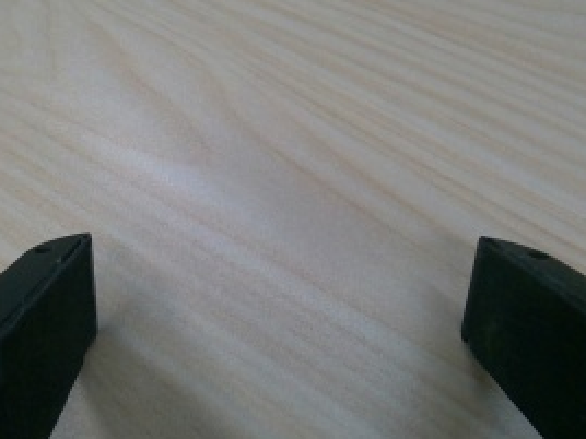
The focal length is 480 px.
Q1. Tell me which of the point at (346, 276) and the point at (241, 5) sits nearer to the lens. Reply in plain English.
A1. Looking at the point at (346, 276) and the point at (241, 5), the camera sits closer to the point at (346, 276).

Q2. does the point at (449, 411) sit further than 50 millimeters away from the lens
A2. Yep

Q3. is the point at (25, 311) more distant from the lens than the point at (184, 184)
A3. Nope

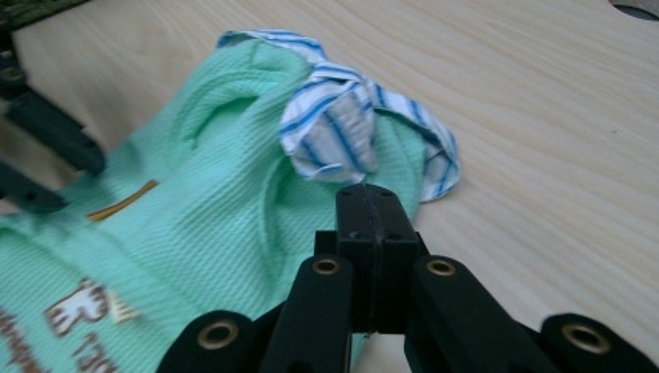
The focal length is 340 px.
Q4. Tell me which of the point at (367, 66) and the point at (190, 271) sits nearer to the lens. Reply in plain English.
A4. Looking at the point at (367, 66) and the point at (190, 271), the camera sits closer to the point at (190, 271).

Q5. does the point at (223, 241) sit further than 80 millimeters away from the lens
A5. Yep

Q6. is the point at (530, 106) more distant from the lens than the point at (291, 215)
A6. Yep

